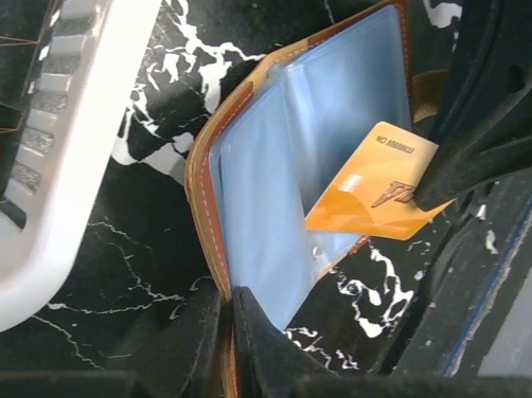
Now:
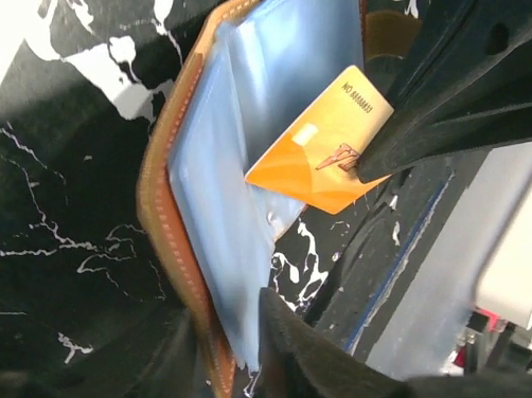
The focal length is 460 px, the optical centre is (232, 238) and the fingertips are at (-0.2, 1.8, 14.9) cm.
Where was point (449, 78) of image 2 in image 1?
[480, 115]
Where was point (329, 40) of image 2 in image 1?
[373, 92]
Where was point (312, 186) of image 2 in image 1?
[373, 221]
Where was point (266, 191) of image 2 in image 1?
[325, 233]
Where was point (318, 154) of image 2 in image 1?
[369, 195]
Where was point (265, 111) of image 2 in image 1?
[315, 164]
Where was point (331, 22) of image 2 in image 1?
[375, 74]
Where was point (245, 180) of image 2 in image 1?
[300, 228]
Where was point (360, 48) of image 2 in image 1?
[406, 96]
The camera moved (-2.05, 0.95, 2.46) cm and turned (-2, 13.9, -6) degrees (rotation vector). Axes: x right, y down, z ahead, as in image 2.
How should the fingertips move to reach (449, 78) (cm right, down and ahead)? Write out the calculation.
In image 1: (480, 115)
Lens distortion: small
Corrected for the turn = (480, 115) rotated by (2, -13.9, 6) degrees = (363, 129)
Shift in x = 363 - 449 = -86 px
Pixels from centre = 363 - 232 = 131 px
Depth = (focal length × move right - pixels from centre × move ahead) / shift = (460 × (-2.05) - 131 × 2.46) / (-86) = (-943 - 322.26) / (-86) = -1265.26 / (-86) = 14.7 cm
Right of the camera = (x - centre x) × depth / focal length = (449 - 232) × 14.7 / 460 = 6.9 cm
Down from the camera = (y - centre y) × depth / focal length = (78 - 238) × 14.7 / 460 = -5.1 cm
From the fingertips = (right, down, depth) - fingertips = (6.9, -5.1, 14.7) - (-0.2, 1.8, 14.9) = (7.1, -6.9, -0.2) cm
Would closing now pinch that exact spot? no
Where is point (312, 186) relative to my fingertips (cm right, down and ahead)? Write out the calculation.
In image 1: (373, 221)
Lens distortion: small
Corrected for the turn = (373, 221) rotated by (2, -13.9, 6) degrees = (259, 214)
Shift in x = 259 - 312 = -53 px
Pixels from centre = 259 - 232 = 27 px
Depth = (focal length × move right - pixels from centre × move ahead) / shift = (460 × (-2.05) - 27 × 2.46) / (-53) = (-943 - 66.42) / (-53) = -1009.42 / (-53) = 19.0 cm
Right of the camera = (x - centre x) × depth / focal length = (312 - 232) × 19.0 / 460 = 3.3 cm
Down from the camera = (y - centre y) × depth / focal length = (186 - 238) × 19.0 / 460 = -2.1 cm
From the fingertips = (right, down, depth) - fingertips = (3.3, -2.1, 19.0) - (-0.2, 1.8, 14.9) = (3.5, -3.9, 4.1) cm
Would closing now pinch that exact spot? no
